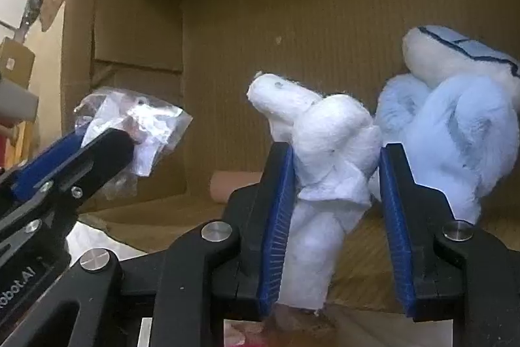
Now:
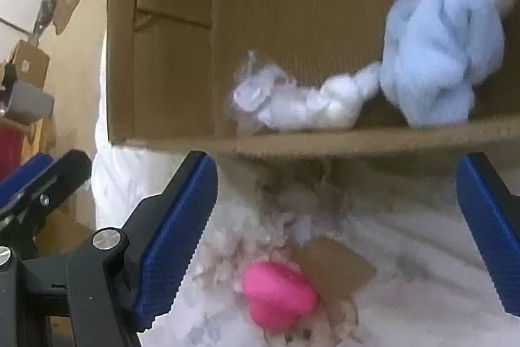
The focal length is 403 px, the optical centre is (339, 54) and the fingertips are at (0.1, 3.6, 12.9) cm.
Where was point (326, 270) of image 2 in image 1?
out of view
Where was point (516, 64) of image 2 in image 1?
out of view
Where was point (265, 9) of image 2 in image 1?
[240, 61]
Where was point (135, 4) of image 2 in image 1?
[92, 53]
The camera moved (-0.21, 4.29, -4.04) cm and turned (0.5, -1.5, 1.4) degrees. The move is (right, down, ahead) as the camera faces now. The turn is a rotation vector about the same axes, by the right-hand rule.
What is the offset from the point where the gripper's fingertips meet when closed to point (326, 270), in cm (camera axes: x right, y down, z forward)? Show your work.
Same point in image 1: out of view, so can't triangulate
Depth ~ 21.8 cm
Right of the camera ~ -0.8 cm
Down from the camera ~ 13.0 cm
From the fingertips = (right, down, depth) - fingertips = (-0.8, 13.0, 21.8) - (0.1, 3.6, 12.9) = (-0.9, 9.4, 8.9) cm
Between the fingers? no
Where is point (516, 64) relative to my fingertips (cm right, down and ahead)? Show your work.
Same point in image 1: out of view, so can't triangulate
Depth ~ 21.1 cm
Right of the camera ~ 9.9 cm
Down from the camera ~ 0.6 cm
From the fingertips = (right, down, depth) - fingertips = (9.9, 0.6, 21.1) - (0.1, 3.6, 12.9) = (9.8, -3.0, 8.2) cm
Between the fingers? no
